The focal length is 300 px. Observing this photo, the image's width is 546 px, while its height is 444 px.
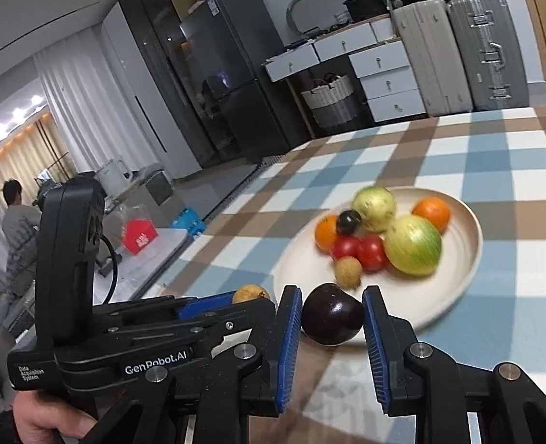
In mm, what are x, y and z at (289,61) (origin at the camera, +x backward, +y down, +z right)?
(-1788, -1073, 69)

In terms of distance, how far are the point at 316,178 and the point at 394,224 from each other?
0.999 ft

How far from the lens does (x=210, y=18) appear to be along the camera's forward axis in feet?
6.03

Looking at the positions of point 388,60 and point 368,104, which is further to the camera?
point 368,104

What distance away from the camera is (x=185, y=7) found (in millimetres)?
2006

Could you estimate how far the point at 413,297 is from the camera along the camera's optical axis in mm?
215

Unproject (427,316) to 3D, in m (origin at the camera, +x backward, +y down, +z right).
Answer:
(-0.169, 0.064, 0.100)

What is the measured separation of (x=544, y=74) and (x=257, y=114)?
220.7 cm

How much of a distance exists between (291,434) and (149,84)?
3.38 metres

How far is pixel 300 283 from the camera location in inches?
11.65

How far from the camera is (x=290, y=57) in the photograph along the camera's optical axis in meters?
1.76

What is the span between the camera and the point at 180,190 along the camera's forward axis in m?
3.32

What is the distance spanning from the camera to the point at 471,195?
0.916 feet

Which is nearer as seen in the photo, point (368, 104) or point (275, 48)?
point (368, 104)

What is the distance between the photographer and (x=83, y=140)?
2866 millimetres

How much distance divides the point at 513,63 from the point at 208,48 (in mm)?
2129

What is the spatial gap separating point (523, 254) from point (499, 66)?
5.079 feet

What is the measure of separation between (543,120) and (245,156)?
2450mm

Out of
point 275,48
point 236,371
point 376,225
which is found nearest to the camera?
point 236,371

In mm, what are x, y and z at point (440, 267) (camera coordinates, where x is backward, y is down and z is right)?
(-223, 40, 142)

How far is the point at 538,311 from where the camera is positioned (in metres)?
0.14

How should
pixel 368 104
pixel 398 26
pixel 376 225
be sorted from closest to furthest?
pixel 376 225, pixel 398 26, pixel 368 104

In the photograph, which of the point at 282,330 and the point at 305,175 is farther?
the point at 305,175
